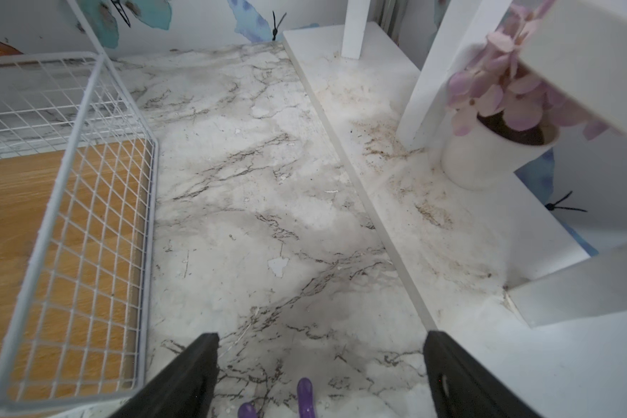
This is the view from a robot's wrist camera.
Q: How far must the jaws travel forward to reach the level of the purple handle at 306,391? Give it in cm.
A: roughly 1.5 cm
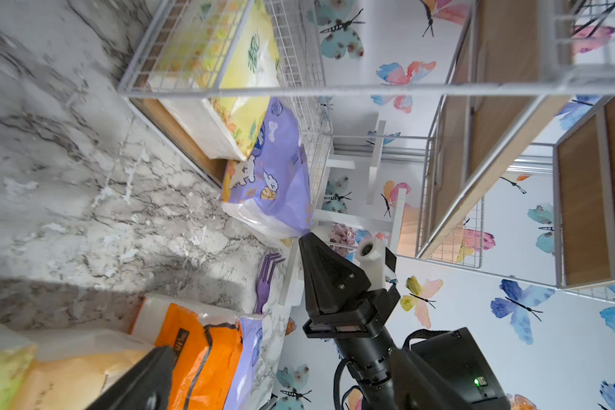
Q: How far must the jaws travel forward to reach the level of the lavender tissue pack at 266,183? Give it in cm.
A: roughly 18.6 cm
